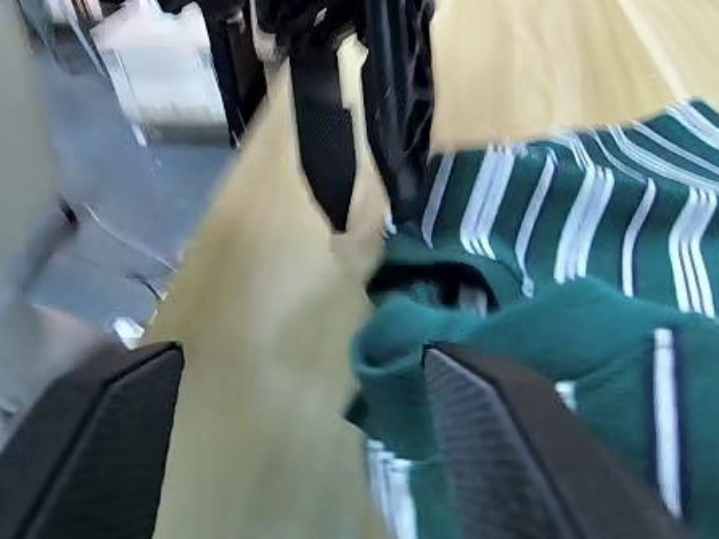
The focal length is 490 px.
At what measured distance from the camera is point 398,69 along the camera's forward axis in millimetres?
185

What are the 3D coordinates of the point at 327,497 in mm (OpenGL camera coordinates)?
(-10, -68, -141)

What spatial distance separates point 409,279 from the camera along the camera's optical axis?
193mm

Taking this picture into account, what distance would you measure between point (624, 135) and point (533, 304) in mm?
163

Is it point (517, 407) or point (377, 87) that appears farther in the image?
point (377, 87)

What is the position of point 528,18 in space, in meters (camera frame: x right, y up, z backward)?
(0.130, 0.195, -0.415)

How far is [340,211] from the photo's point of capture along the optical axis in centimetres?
21.9

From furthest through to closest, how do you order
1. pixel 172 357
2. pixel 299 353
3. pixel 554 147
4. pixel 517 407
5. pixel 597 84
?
pixel 597 84 → pixel 554 147 → pixel 299 353 → pixel 172 357 → pixel 517 407

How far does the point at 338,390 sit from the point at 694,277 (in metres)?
0.135

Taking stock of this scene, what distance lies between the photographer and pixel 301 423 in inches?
6.31

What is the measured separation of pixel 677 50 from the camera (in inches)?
13.95

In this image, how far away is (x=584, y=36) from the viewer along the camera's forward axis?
1.256 ft

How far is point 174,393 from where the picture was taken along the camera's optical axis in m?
0.091

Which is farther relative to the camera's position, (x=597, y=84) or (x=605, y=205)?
(x=597, y=84)

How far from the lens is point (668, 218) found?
210mm

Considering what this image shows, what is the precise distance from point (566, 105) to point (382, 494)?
259 mm

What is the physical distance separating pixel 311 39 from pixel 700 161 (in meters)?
0.186

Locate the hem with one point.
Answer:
[515, 327]
